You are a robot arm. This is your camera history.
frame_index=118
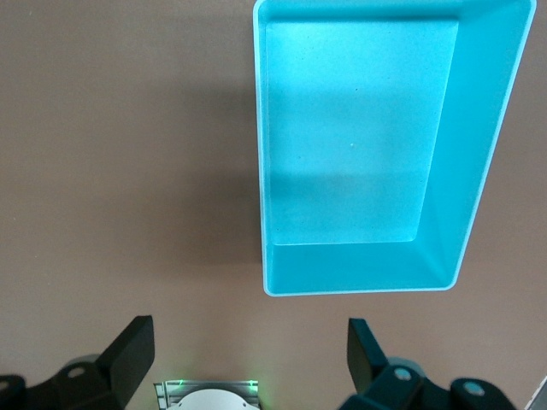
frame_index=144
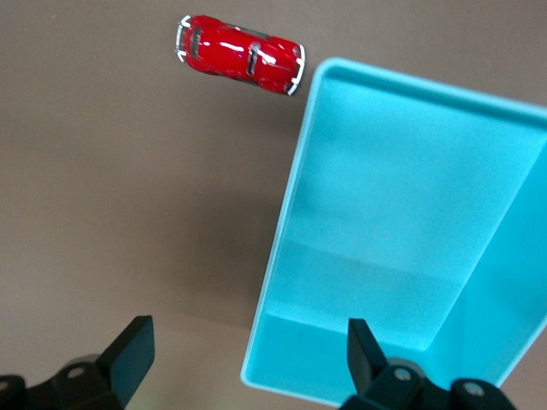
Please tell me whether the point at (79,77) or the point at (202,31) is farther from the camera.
point at (79,77)

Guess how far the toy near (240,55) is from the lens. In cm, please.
28.1

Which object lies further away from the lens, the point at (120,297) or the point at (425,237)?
point at (120,297)

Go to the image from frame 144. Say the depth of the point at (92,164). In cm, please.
36.7

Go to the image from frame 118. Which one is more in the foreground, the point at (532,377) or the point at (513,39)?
point at (513,39)

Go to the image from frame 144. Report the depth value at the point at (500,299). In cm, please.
32.1

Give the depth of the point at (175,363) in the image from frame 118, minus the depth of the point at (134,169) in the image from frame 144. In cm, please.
23.6

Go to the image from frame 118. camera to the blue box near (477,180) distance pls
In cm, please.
35.4

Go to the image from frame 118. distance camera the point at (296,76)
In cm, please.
39.2

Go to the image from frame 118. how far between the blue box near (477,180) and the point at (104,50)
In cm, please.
43.8

